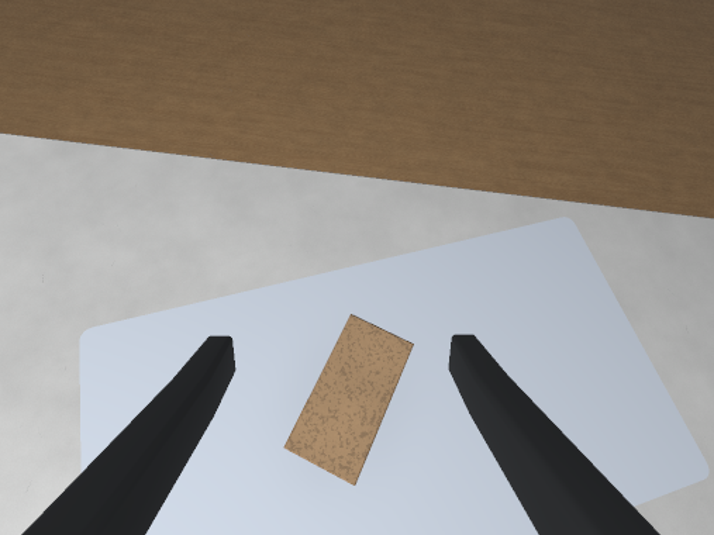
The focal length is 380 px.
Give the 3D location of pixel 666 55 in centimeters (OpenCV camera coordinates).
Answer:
(139.1, -95.2, 171.5)

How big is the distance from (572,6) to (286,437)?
2.319 meters

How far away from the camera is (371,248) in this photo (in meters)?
0.314

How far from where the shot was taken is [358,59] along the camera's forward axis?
1.584m

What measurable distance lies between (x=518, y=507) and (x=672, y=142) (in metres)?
1.828

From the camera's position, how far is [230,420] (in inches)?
10.16

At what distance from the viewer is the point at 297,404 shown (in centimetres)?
26.5

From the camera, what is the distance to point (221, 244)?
307mm

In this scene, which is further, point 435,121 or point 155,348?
point 435,121

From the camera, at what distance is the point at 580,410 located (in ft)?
0.903

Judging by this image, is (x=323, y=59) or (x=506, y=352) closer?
(x=506, y=352)

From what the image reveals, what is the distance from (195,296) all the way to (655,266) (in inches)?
14.92

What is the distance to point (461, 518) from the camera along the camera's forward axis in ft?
0.802

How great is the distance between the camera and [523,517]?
0.247 m

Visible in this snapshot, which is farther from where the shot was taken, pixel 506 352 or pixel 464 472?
pixel 506 352

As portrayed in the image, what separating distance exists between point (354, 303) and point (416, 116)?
1.361m

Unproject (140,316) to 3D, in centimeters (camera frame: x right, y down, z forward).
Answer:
(-16.0, 3.6, 28.1)
